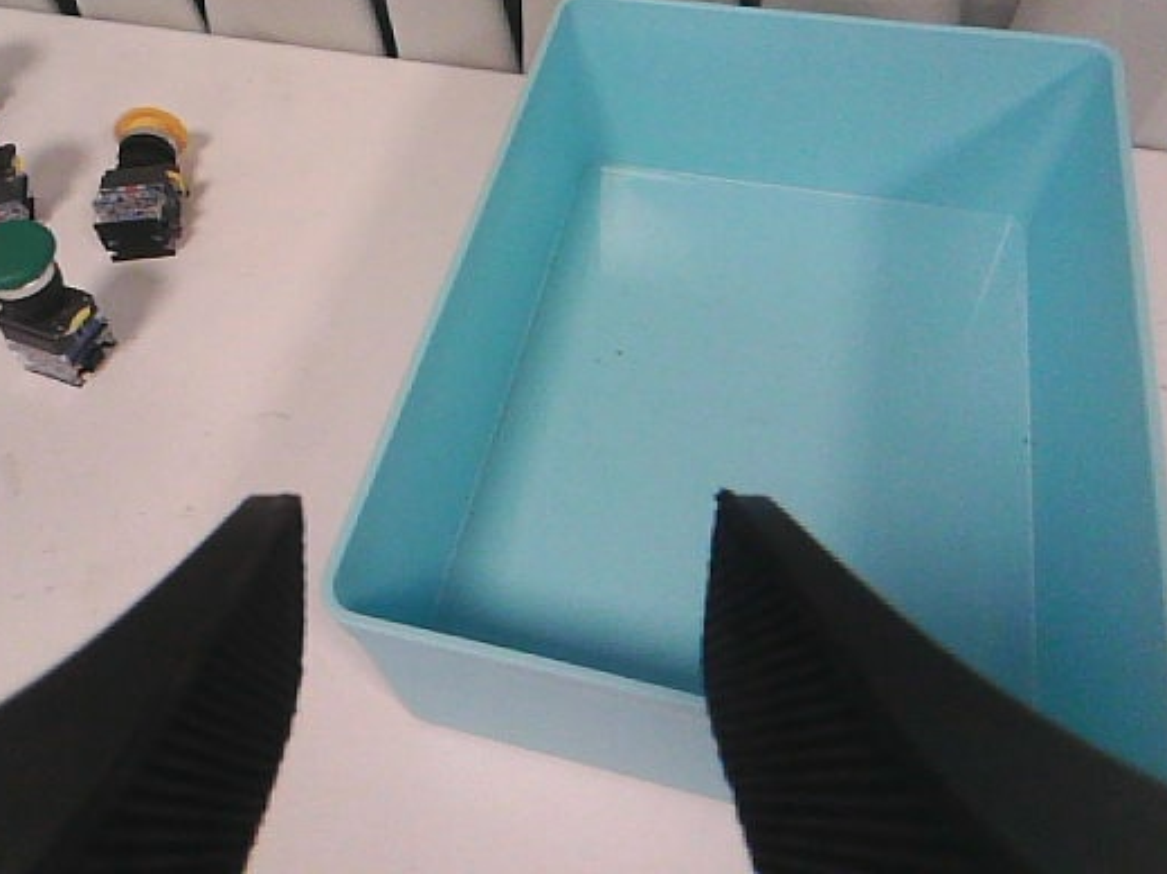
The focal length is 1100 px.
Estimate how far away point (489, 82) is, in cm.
64.6
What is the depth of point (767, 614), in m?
0.095
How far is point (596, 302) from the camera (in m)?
0.527
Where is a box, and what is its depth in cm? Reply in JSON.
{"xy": [464, 270], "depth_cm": 41.4}
